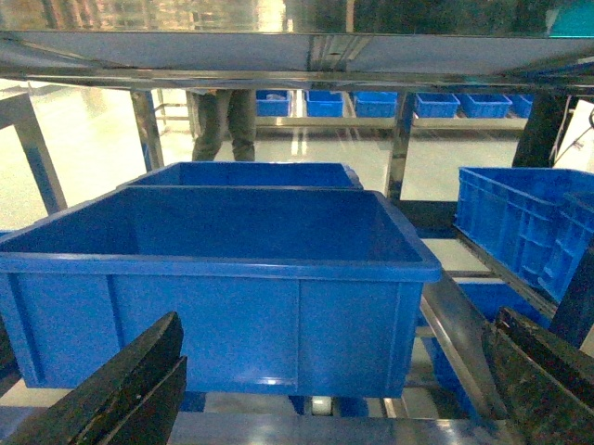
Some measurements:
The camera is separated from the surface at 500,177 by 101.5 centimetres.
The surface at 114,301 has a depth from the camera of 38.0 centimetres.
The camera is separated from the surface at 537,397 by 8.3 centimetres.
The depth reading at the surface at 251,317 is 38.2 centimetres.
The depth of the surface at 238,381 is 41.4 centimetres.
